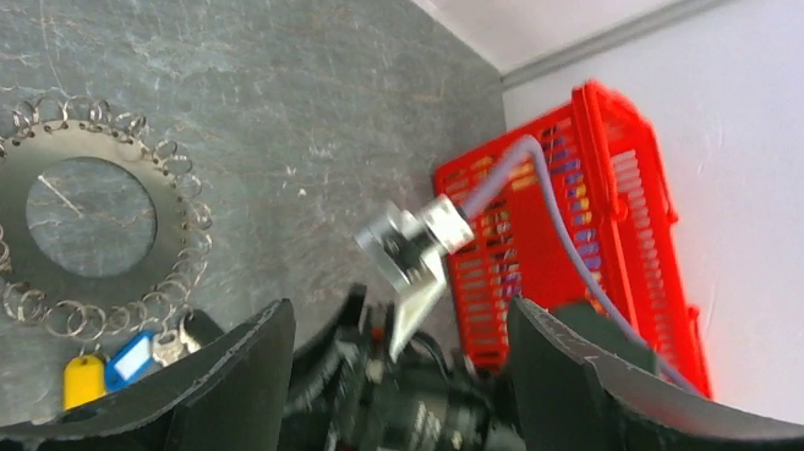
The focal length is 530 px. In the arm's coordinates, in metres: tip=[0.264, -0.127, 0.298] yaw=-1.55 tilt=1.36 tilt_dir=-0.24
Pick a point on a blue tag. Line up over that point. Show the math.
Blue tag: at (126, 367)
Going straight down, the gripper lands at: (33, 377)
Offset right in the picture ≈ 0.053 m
Offset up in the picture ≈ 0.011 m
Picture right, in the arm's axes = (cos(yaw), sin(yaw)) = (cos(-1.55), sin(-1.55)) = (0.021, -1.000)
Picture up, in the arm's axes = (-sin(yaw), cos(yaw)) = (1.000, 0.021)
Move = offset right × picture right + offset up × picture up = 0.053 × (0.021, -1.000) + 0.011 × (1.000, 0.021) = (0.012, -0.053) m
Target = tip + move = (0.264, -0.127) + (0.012, -0.053) = (0.276, -0.180) m
Distance to move = √(0.012² + (-0.053)²) = 0.054 m
Already lined up (within 0.02 m)? 0.054 ≥ 0.02, so no
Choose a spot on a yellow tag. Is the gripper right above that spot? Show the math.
Yellow tag: at (83, 373)
Going straight down, the gripper lands at: (33, 377)
Offset right in the picture ≈ 0.026 m
Offset up in the picture ≈ 0.004 m
Picture right, in the arm's axes = (cos(yaw), sin(yaw)) = (cos(-1.55), sin(-1.55)) = (0.021, -1.000)
Picture up, in the arm's axes = (-sin(yaw), cos(yaw)) = (1.000, 0.021)
Move = offset right × picture right + offset up × picture up = 0.026 × (0.021, -1.000) + 0.004 × (1.000, 0.021) = (0.005, -0.026) m
Target = tip + move = (0.264, -0.127) + (0.005, -0.026) = (0.269, -0.153) m
Distance to move = √(0.005² + (-0.026)²) = 0.026 m
Lined up (within 0.02 m)? 0.026 ≥ 0.02, so no
